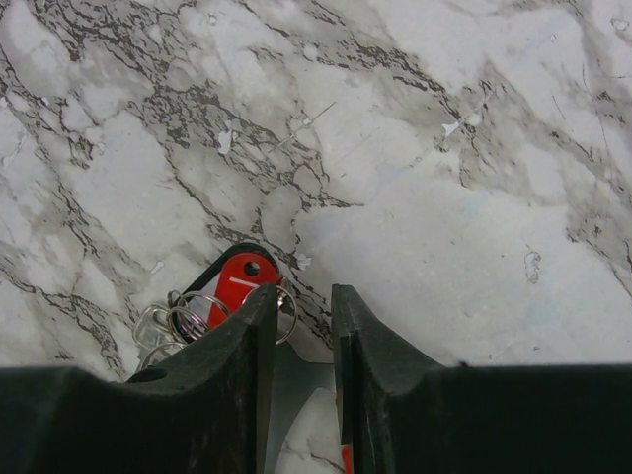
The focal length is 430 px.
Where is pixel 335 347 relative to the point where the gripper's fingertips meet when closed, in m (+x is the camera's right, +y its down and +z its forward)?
(0.011, 0.023, 0.014)

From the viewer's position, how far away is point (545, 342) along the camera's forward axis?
0.164 meters

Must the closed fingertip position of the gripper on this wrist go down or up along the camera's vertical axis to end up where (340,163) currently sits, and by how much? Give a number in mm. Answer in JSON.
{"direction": "up", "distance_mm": 47}

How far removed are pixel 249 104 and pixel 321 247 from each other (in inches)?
2.42

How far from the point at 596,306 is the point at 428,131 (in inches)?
3.69

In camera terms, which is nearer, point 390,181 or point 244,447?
point 244,447

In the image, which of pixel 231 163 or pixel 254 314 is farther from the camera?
pixel 231 163

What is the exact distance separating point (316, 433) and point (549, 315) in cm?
10.4

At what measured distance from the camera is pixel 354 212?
0.165 metres

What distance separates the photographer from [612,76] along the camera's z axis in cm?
15.4

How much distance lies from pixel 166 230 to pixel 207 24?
81 millimetres

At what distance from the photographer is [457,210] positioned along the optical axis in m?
0.162

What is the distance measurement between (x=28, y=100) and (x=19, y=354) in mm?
105

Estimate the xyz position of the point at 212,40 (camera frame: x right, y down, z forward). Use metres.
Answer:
(-0.039, -0.075, 0.164)

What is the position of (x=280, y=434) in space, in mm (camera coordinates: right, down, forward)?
(-14, 81, 175)

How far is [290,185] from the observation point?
0.545ft

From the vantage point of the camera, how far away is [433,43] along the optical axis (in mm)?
158

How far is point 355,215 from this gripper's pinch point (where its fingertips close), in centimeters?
3.7

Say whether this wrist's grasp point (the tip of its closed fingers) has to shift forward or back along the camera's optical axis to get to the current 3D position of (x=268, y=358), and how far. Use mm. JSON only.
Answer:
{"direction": "back", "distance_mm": 30}

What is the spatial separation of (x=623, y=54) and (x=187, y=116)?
0.539 feet

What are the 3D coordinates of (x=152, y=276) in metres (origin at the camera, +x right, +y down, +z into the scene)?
(-0.066, 0.016, 0.173)

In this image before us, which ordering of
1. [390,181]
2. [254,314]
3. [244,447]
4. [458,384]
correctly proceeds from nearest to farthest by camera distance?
[458,384], [244,447], [254,314], [390,181]

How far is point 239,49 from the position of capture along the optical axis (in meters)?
0.163

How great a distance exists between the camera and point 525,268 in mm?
162

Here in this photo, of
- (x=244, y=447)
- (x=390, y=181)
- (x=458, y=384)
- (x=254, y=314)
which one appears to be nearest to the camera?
(x=458, y=384)

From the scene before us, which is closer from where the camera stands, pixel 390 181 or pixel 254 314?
pixel 254 314

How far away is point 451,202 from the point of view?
162mm
